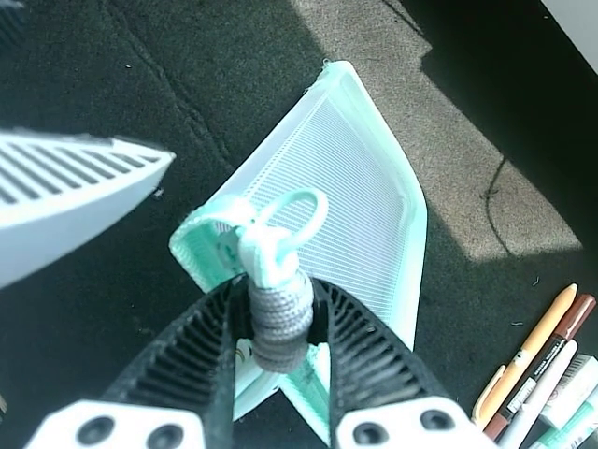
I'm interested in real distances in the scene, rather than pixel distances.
dist the spot at pixel column 189, row 427 to the spot at pixel column 27, row 305	26.7 cm.
farther one between the spot at pixel column 539, row 263 and the spot at pixel column 27, row 305	The spot at pixel column 539, row 263.
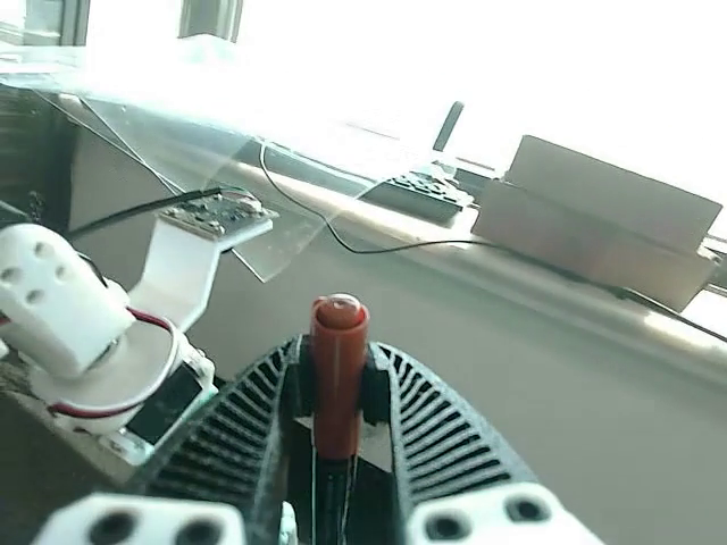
dist the pen at column 339, row 329 to the spot at pixel column 545, row 369	41.3 cm.
farther one between the pen at column 339, row 329 and the spot at pixel column 91, row 165	The spot at pixel column 91, row 165.
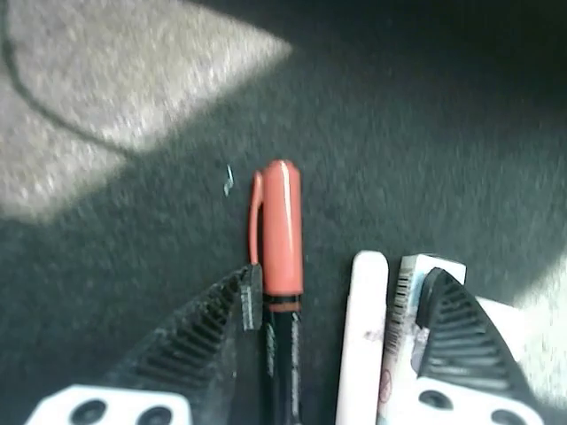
dist the spot at pixel column 458, row 193 to the dark mat at column 443, row 132	2.4 cm.
farther one between the spot at pixel column 13, row 302 and the dark mat at column 443, row 132	The dark mat at column 443, row 132.
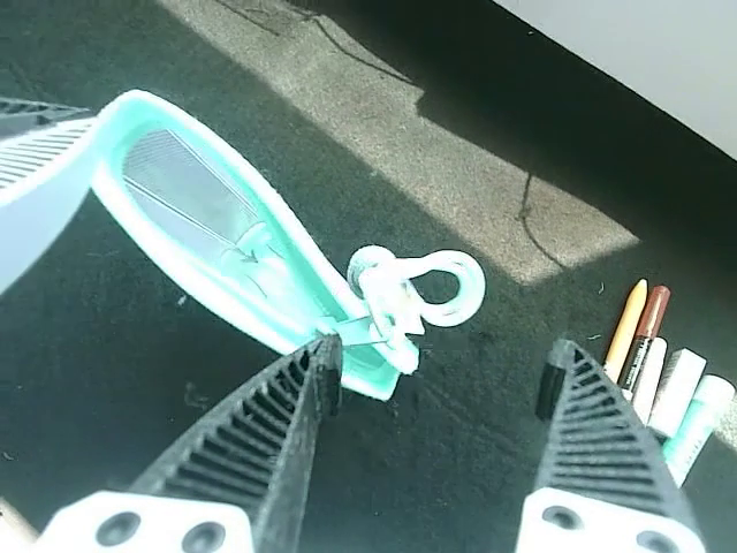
dist the spot at pixel column 319, row 50 to the spot at pixel column 305, row 163	9.8 cm.
farther one between the stationery at column 658, row 356 and the spot at pixel column 319, row 50	The spot at pixel column 319, row 50.
